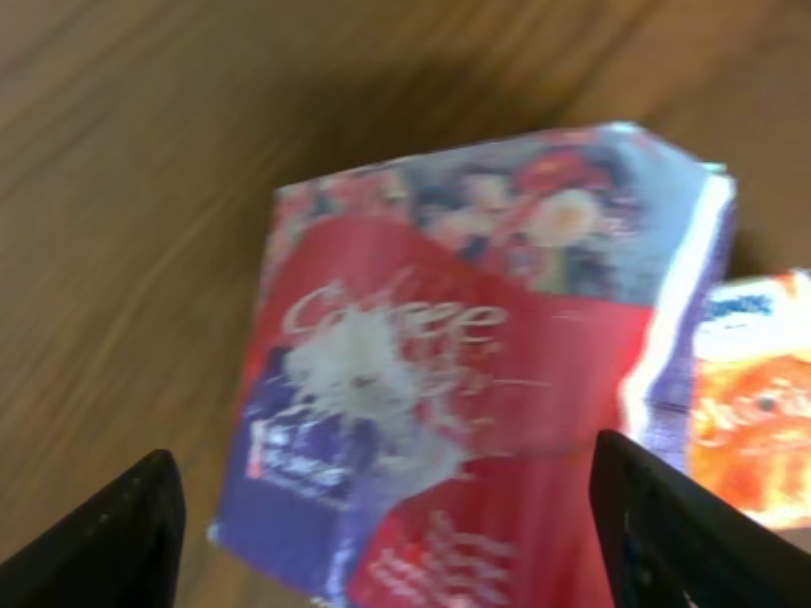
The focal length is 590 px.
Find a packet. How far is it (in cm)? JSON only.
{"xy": [492, 271], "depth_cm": 13.2}
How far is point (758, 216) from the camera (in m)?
0.214
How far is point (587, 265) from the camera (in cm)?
12.3
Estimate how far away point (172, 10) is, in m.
0.275
